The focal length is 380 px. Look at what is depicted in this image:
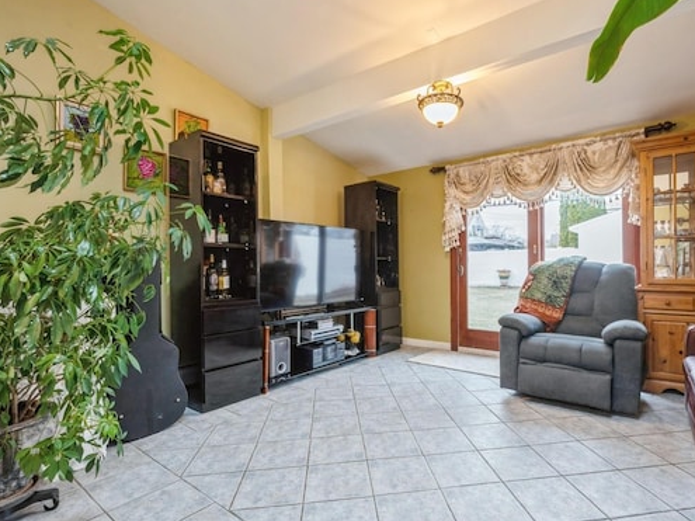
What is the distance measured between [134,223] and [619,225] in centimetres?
370

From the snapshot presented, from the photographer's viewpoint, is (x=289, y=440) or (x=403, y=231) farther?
(x=403, y=231)

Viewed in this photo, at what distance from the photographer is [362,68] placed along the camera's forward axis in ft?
10.0

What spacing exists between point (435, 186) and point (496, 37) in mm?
2147

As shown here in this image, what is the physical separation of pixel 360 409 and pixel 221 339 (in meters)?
1.16

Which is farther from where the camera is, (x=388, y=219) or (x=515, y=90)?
(x=388, y=219)

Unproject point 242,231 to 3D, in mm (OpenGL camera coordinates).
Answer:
(-868, 251, -3363)

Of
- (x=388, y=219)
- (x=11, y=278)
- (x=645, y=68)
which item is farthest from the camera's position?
(x=388, y=219)

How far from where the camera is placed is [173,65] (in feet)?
10.7

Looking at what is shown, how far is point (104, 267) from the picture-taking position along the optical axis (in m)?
1.51

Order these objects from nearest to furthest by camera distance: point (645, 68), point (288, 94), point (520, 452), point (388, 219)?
point (520, 452) < point (645, 68) < point (288, 94) < point (388, 219)

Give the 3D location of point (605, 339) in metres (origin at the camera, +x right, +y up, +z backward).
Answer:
(1.74, -0.53, -2.41)

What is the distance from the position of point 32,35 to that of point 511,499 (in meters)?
3.80

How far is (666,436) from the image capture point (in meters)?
2.06

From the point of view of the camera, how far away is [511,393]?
2874mm

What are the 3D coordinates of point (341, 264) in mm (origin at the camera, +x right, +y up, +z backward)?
(-36, -43, -4056)

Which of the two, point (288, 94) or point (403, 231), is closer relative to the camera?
point (288, 94)

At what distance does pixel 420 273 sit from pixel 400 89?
2.33m

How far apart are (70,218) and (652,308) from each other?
141 inches

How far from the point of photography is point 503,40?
2352 millimetres

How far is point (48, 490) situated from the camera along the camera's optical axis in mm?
1820

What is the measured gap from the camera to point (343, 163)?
4.79 m

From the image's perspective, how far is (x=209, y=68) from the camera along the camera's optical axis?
3.39 metres
